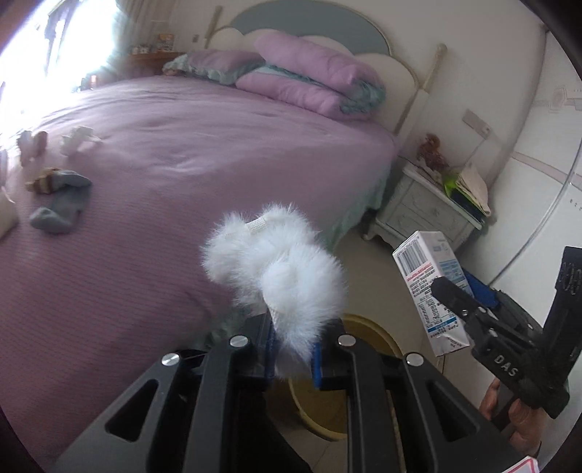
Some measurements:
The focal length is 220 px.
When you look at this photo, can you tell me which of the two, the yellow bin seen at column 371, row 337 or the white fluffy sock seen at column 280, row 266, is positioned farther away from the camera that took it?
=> The yellow bin.
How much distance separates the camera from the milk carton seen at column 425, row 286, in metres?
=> Around 0.159 metres.
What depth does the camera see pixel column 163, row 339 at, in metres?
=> Around 0.146 metres.
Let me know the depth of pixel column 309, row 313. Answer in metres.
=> Around 0.087 metres.
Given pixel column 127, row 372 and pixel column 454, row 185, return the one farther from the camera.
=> Pixel column 454, row 185.
